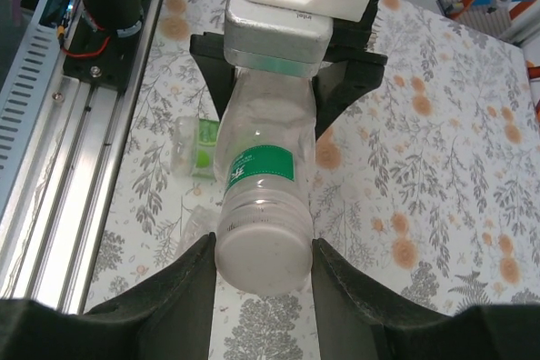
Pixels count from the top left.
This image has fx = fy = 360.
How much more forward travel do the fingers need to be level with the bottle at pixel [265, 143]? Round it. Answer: Approx. 0.06m
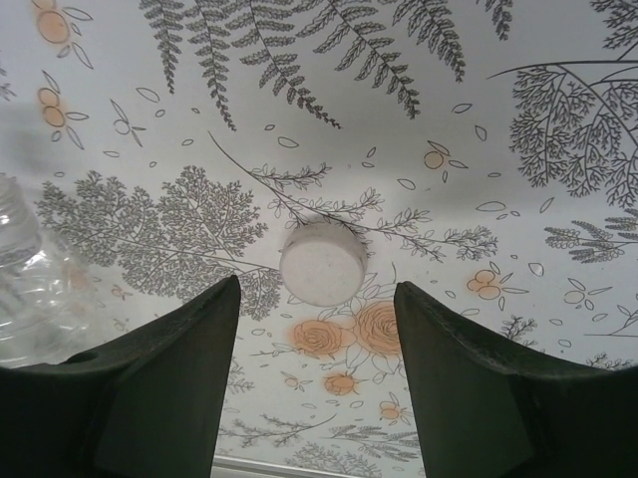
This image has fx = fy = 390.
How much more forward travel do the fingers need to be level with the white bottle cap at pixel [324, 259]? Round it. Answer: Approx. 0.02m
